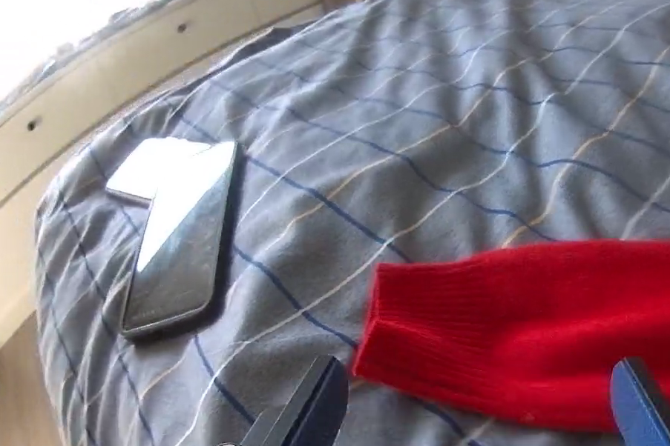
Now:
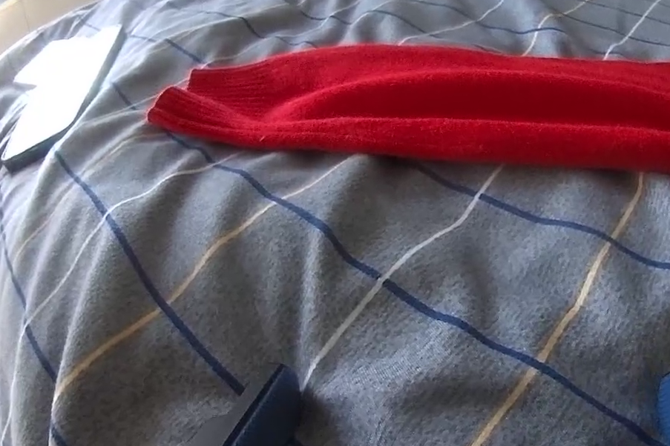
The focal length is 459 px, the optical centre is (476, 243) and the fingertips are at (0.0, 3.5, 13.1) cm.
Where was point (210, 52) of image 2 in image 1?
[385, 223]
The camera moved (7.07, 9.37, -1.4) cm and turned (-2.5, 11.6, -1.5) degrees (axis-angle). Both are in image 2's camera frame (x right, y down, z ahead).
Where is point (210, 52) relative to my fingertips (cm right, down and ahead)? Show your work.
In image 1: (385, 223)
Lens distortion: too large to triangulate
Depth ≈ 22.6 cm
Right of the camera ≈ -16.1 cm
Down from the camera ≈ -11.6 cm
Offset = (right, down, depth) - fingertips = (-16.1, -11.6, 22.6) - (0.0, 3.5, 13.1) = (-16.1, -15.1, 9.5) cm
Would closing now pinch that exact spot? no
